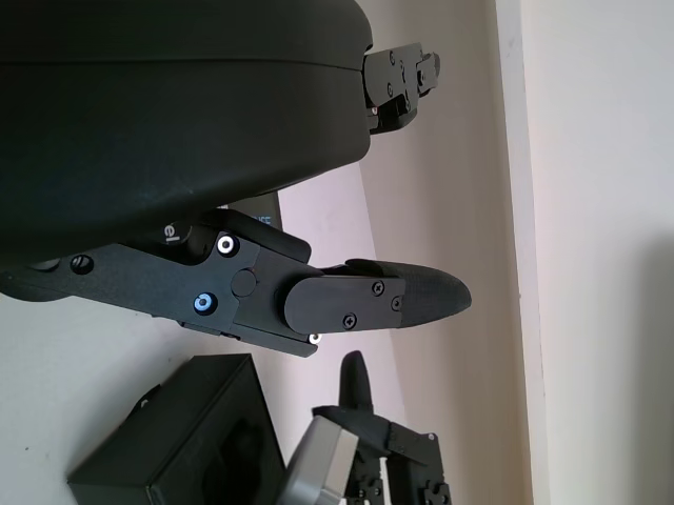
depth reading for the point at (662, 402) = 0.458 m
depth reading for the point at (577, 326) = 0.461 m
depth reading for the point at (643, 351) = 0.448 m
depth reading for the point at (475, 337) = 0.519 m
